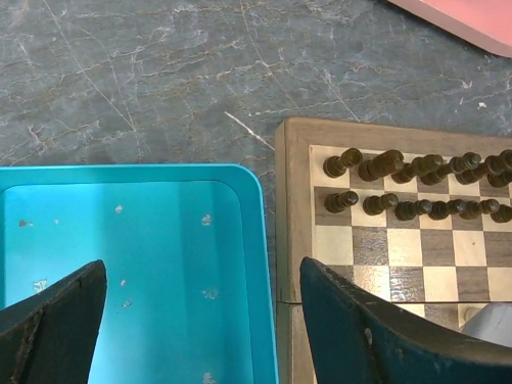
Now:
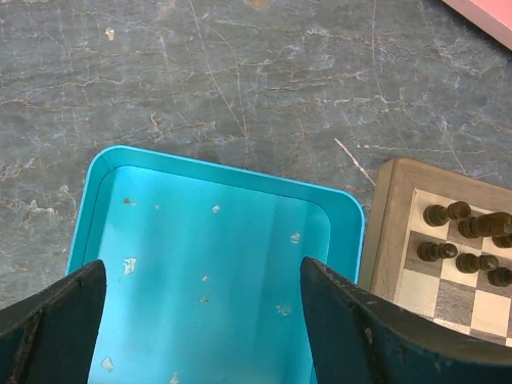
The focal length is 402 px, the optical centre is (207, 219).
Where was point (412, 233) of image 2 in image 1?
[316, 189]
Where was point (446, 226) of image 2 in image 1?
[346, 174]
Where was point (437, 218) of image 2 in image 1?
[335, 168]
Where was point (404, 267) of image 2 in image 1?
[315, 223]
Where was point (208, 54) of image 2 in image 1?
[76, 52]
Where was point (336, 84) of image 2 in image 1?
[215, 57]
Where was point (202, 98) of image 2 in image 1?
[80, 99]
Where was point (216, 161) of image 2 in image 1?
[108, 161]
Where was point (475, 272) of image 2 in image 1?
[382, 212]
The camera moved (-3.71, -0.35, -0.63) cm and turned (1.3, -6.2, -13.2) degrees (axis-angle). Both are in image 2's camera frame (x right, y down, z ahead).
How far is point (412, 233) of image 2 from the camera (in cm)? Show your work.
Match in image 1: (316, 189)
Lens distortion: small
Corrected for the turn = (316, 189) rotated by (-1.3, 6.2, 13.2) degrees = (367, 229)
Disparity in x = 367 − 412 = -45 px
Pixels from centre = 367 − 207 = 160 px
Depth = (focal length × move right − pixels from centre × move ahead) ÷ disparity = (402 × (-3.71) − 160 × (-0.63)) ÷ (-45) = (-1491.42 − (-100.8)) ÷ (-45) = -1390.62 ÷ (-45) = 30.9 cm
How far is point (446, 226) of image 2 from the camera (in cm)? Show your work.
Match in image 1: (346, 174)
Lens distortion: small
Corrected for the turn = (346, 174) rotated by (-1.3, 6.2, 13.2) degrees = (402, 221)
Disparity in x = 402 − 446 = -44 px
Pixels from centre = 402 − 207 = 195 px
Depth = (focal length × move right − pixels from centre × move ahead) ÷ disparity = (402 × (-3.71) − 195 × (-0.63)) ÷ (-44) = (-1491.42 − (-122.85)) ÷ (-44) = -1368.57 ÷ (-44) = 31.1 cm
